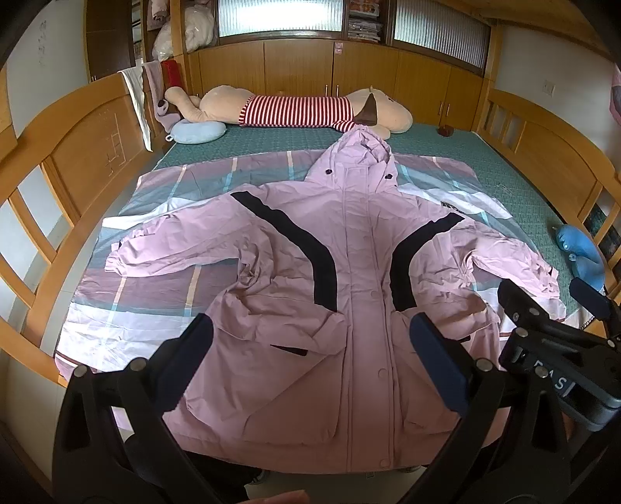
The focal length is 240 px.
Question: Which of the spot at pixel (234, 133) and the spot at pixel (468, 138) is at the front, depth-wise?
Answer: the spot at pixel (234, 133)

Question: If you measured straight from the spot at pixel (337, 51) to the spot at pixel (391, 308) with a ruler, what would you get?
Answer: 133.2 cm

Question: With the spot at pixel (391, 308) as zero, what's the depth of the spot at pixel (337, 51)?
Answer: 58.5 cm

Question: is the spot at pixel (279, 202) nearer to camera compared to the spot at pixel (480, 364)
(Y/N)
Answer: N

